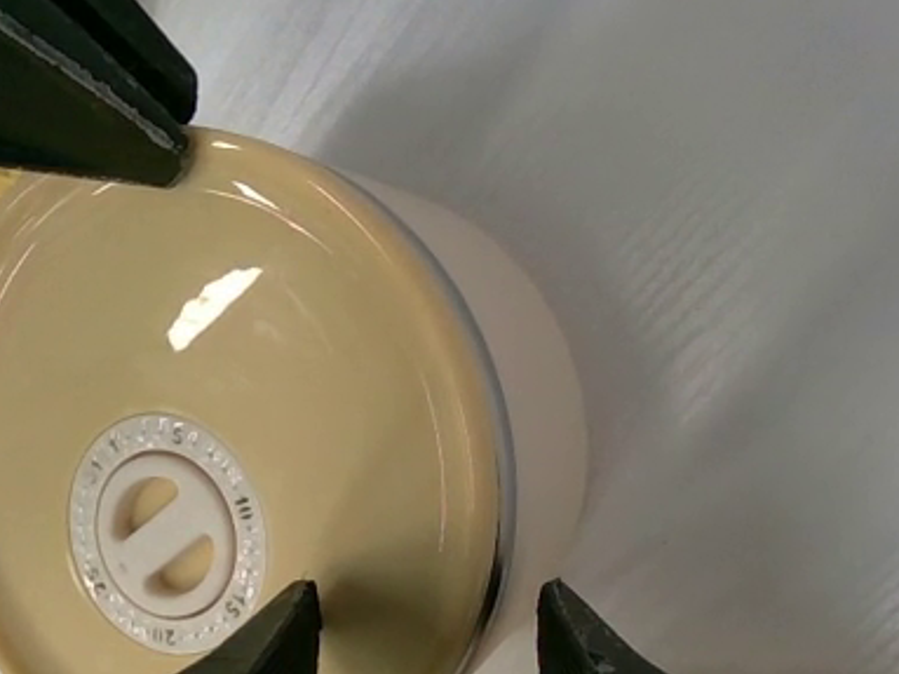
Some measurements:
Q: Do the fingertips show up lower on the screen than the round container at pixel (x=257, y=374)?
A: Yes.
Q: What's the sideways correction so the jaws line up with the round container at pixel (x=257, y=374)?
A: 0.026 m to the left.
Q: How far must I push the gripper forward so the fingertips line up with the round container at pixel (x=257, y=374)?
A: Roughly 0.025 m.
